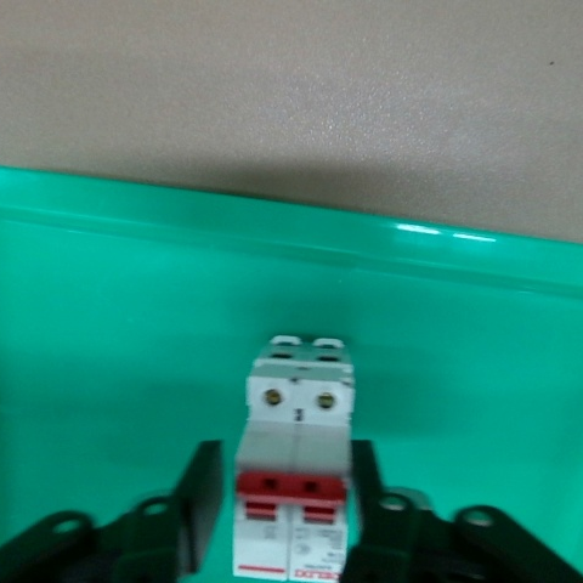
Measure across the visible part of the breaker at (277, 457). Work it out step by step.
Real size ≈ 3.4 cm
Edge pixels: (237, 455), (350, 461)
Size in pixels = √((350 − 237)² + (461 − 455)²) = 113 px
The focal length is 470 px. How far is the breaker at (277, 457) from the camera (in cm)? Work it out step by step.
Depth = focal length × real size / size in pixels = 470 × 3.4 / 113 = 14.1 cm
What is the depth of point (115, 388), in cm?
20.7
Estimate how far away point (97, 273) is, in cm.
19.4
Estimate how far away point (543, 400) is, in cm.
19.9
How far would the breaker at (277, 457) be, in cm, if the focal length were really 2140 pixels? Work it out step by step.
Depth = focal length × real size / size in pixels = 2140 × 3.4 / 113 = 64.4 cm
